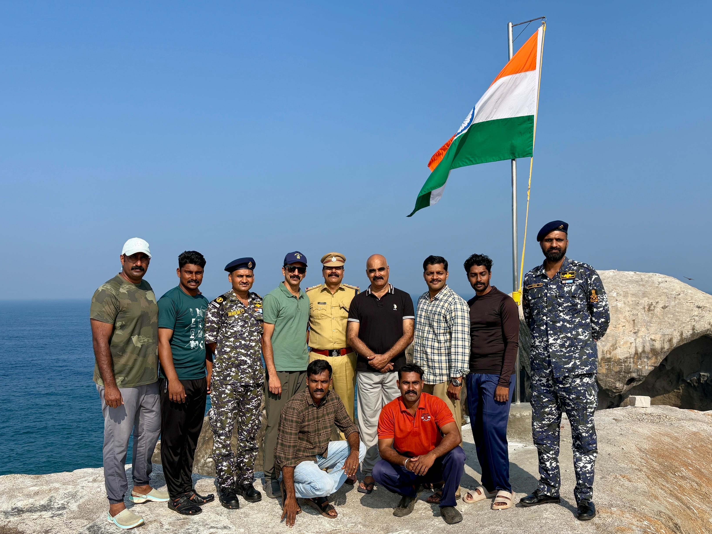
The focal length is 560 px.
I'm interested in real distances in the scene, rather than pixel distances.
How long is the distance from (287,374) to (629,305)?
917cm

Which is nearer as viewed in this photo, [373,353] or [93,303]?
[93,303]

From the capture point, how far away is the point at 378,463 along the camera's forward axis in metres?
5.46

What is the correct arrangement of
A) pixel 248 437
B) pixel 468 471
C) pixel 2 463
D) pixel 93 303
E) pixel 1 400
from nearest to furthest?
pixel 93 303 < pixel 248 437 < pixel 468 471 < pixel 2 463 < pixel 1 400

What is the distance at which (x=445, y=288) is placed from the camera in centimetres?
589

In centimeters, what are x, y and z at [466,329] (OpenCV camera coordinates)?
(110, 63, 562)

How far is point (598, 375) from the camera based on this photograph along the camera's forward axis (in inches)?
478

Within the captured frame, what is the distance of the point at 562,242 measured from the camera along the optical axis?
498 centimetres

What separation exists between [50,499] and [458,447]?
444 cm

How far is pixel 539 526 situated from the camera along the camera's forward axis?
474 centimetres

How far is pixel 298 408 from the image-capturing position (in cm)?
535

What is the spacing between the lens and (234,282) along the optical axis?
563 centimetres

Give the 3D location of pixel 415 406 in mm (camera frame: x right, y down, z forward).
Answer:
(561, 1317, 5232)

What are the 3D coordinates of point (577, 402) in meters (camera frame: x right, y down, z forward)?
(1.93, 1.19, 4.92)

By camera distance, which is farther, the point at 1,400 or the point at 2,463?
the point at 1,400

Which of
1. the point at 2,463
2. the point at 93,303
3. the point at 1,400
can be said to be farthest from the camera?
the point at 1,400

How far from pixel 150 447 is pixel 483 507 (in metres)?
3.37

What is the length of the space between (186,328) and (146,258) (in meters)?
0.78

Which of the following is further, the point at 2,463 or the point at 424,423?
the point at 2,463

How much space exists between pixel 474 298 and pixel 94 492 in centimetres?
472

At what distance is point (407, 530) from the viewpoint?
4988 mm

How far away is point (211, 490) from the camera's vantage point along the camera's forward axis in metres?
6.17

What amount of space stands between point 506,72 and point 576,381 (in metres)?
6.12
